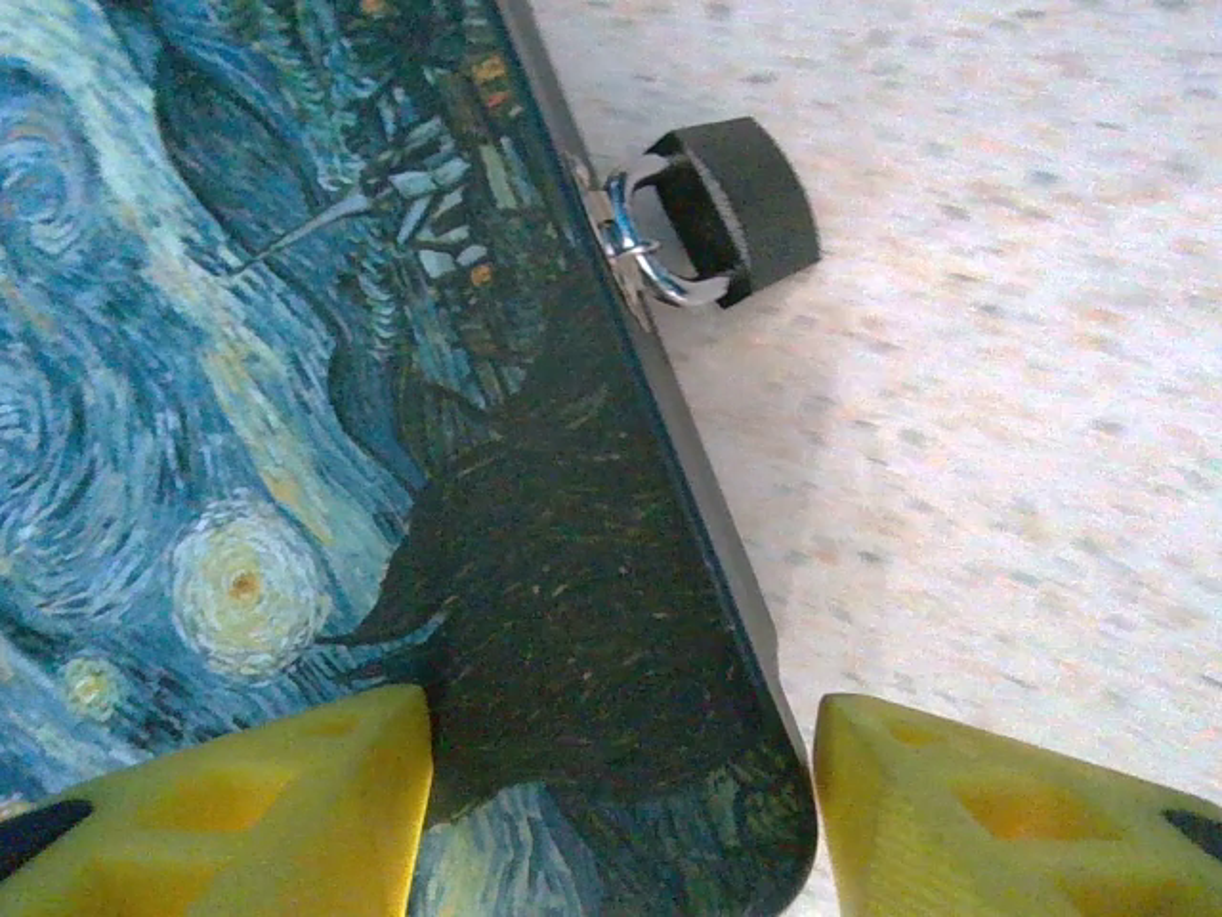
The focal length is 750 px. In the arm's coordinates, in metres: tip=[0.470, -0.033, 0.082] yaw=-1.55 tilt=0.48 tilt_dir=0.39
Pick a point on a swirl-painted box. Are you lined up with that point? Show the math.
Swirl-painted box: pixel (231, 384)
Where the gripper would land: (621, 730)
Error right in the picture ~ -0.048 m
Error up in the picture ~ 0.043 m
Picture right, in the arm's axes = (cos(yaw), sin(yaw)) = (cos(-1.55), sin(-1.55)) = (0.021, -1.000)
Picture up, in the arm's axes = (-sin(yaw), cos(yaw)) = (1.000, 0.021)
Move = error right * picture right + error up * picture up = -0.048 * (0.021, -1.000) + 0.043 * (1.000, 0.021) = (0.042, 0.049) m
Target = tip + move = (0.470, -0.033) + (0.042, 0.049) = (0.512, 0.016) m
Distance to move = sqrt(0.042**2 + 0.049**2) = 0.065 m
Lined up (within 0.02 m)? 0.065 >= 0.02, so no
